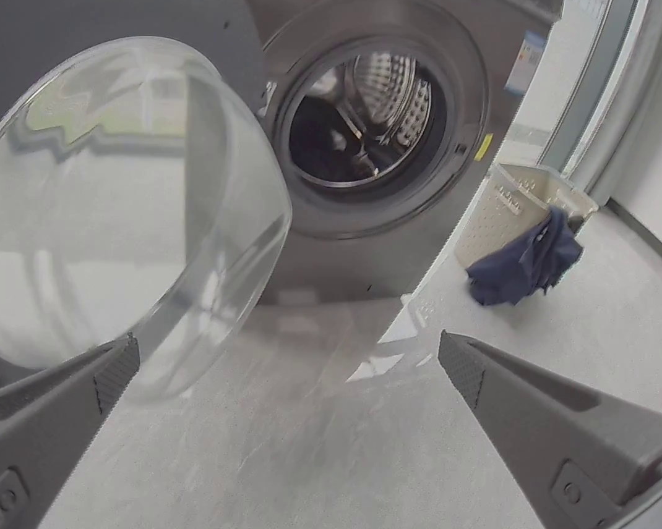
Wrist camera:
the door near (24, 126) camera distance = 0.11 m.
pixel (292, 142) depth estimate = 0.51 m.
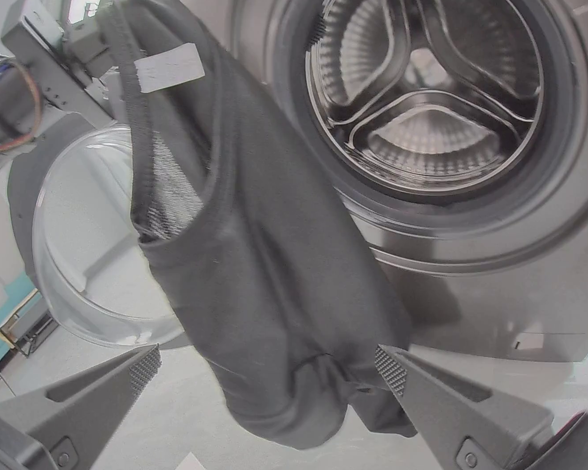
pixel (159, 434) camera distance = 0.43 m.
pixel (146, 147) depth estimate = 0.10 m.
